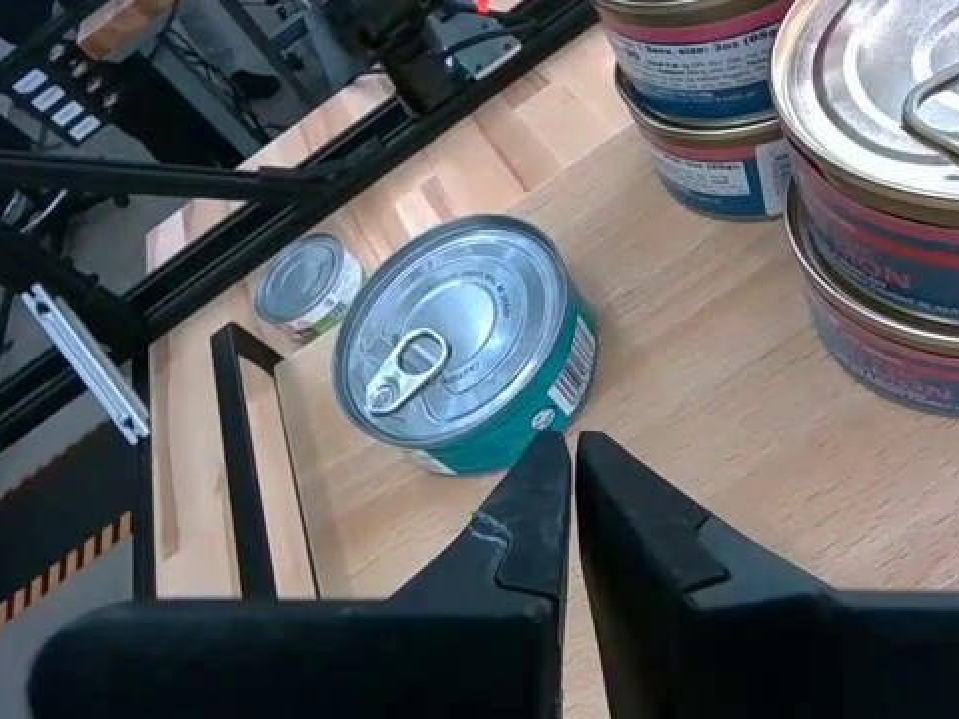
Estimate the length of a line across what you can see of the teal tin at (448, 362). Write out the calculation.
Real span ≈ 8.1 cm
Edges: (358, 427), (570, 277)
Span in pixels = sqrt((570 - 358)^2 + (427 - 277)^2) = 260 px
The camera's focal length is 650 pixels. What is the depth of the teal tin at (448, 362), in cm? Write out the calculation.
Distance = focal length * real span / span in pixels = 650 * 8.1 / 260 = 20.2 cm
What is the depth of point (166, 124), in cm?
153.4
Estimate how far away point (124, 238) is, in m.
2.659
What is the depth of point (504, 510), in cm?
7.6
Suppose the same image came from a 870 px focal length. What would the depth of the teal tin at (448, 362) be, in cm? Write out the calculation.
Distance = focal length * real span / span in pixels = 870 * 8.1 / 260 = 27.1 cm
